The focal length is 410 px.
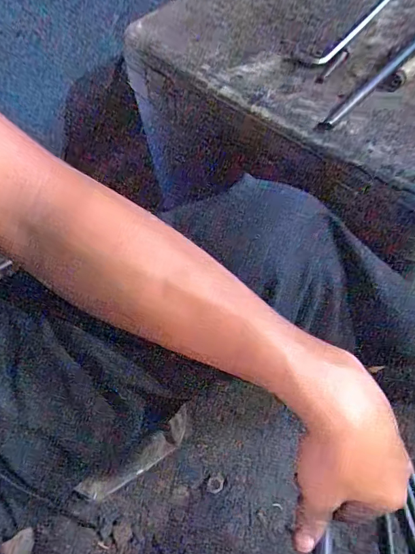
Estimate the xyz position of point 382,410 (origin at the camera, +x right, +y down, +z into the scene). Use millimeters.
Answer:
(104, 81, 240)

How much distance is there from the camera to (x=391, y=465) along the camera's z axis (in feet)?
0.776

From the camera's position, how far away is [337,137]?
17.72 inches

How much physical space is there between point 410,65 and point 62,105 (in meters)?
0.450

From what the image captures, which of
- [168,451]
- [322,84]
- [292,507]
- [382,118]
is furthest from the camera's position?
[168,451]

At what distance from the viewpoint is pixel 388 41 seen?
0.532m

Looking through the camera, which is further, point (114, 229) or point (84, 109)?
point (84, 109)

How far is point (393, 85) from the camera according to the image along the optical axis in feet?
1.569

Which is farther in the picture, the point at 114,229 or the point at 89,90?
the point at 89,90

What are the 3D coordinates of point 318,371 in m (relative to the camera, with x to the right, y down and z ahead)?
(0.063, 0.055, 0.235)

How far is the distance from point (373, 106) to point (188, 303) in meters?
0.337

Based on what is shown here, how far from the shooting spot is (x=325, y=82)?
50.1 cm

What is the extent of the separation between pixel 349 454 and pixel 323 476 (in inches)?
0.97

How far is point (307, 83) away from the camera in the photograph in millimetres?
503

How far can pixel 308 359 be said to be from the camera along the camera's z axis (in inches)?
9.36

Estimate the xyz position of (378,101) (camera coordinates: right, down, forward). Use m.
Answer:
(0.174, -0.173, 0.466)

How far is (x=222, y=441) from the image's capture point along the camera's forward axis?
62.1cm

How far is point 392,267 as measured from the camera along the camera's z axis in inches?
17.98

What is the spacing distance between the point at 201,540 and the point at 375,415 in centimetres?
45.4

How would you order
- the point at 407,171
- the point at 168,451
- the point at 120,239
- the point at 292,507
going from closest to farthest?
the point at 120,239
the point at 407,171
the point at 292,507
the point at 168,451

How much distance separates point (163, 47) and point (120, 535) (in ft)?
2.178

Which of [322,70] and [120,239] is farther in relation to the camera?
[322,70]

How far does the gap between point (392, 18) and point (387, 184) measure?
270 mm
